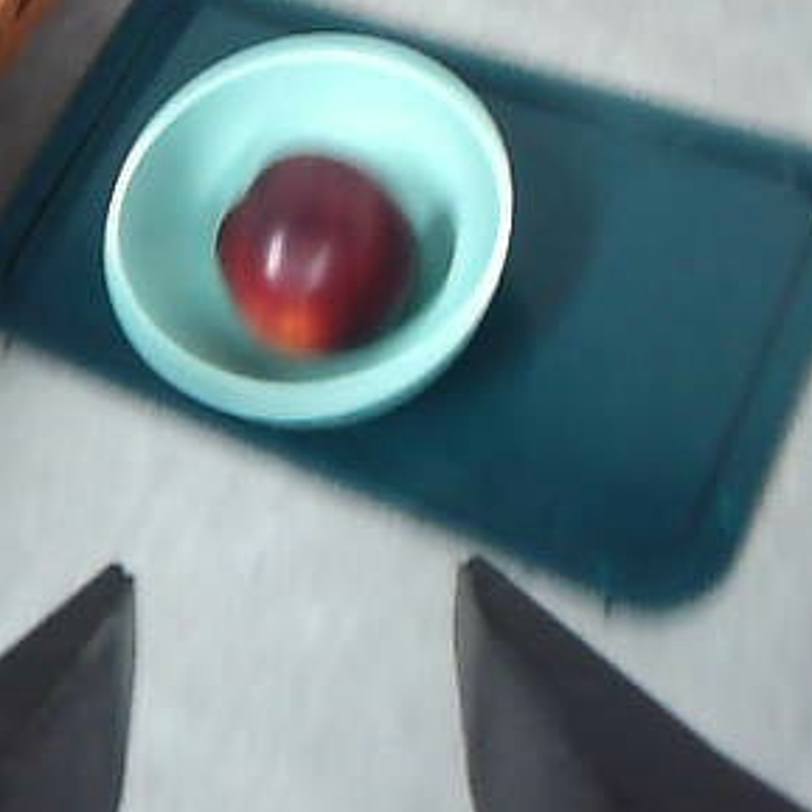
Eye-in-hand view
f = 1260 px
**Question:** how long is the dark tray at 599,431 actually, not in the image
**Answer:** I'd guess 0.268m.

